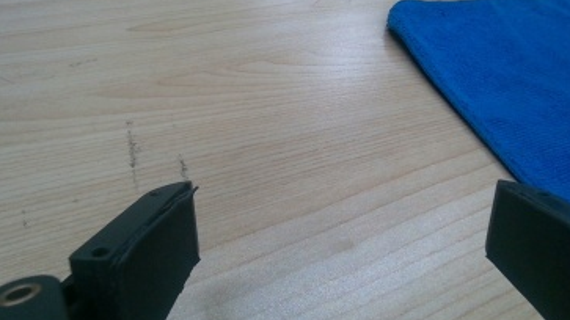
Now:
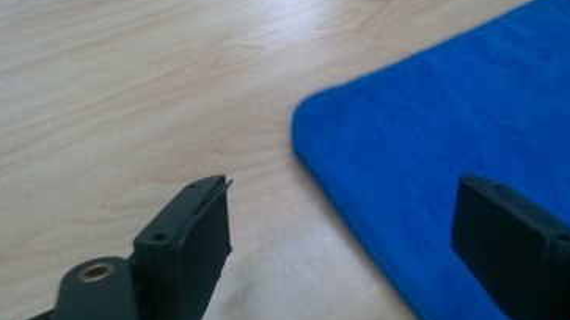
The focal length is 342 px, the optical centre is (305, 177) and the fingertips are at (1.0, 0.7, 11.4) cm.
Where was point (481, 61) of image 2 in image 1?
[531, 12]
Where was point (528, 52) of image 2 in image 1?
out of view
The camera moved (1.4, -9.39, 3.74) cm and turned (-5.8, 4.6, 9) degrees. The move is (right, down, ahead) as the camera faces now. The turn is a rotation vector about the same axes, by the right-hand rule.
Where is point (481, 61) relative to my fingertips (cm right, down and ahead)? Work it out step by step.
In image 1: (531, 12)
Lens distortion: small
Corrected for the turn = (531, 12) rotated by (5.8, -4.6, -9) degrees = (475, -56)
Parallax in y = -56 − 61 = -117 px
Pixels from centre = -56 − 177 = -233 px
Depth = (focal length × move down − pixels from centre × move ahead) ÷ parallax = (342 × (-9.39) − (-233) × 3.74) ÷ (-117) = (-3211.38 − (-871.42)) ÷ (-117) = -2339.96 ÷ (-117) = 20.0 cm
Right of the camera = (x − centre x) × depth ÷ focal length = (481 − 305) × 20.0 ÷ 342 = 10.3 cm
Down from the camera = (y − centre y) × depth ÷ focal length = (61 − 177) × 20.0 ÷ 342 = -6.8 cm
From the fingertips = (right, down, depth) − fingertips = (10.3, -6.8, 20.0) − (1.0, 0.7, 11.4) = (9.3, -7.5, 8.6) cm
Between the fingers? no
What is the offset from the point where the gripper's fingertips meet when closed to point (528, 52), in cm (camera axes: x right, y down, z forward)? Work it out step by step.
In image 1: out of view, so can't triangulate
Depth by eye ≈ 20.4 cm
Right of the camera ≈ 13.5 cm
Down from the camera ≈ -7.6 cm
From the fingertips = (right, down, depth) − fingertips = (13.5, -7.6, 20.4) − (1.0, 0.7, 11.4) = (12.5, -8.3, 9.0) cm
Between the fingers? no
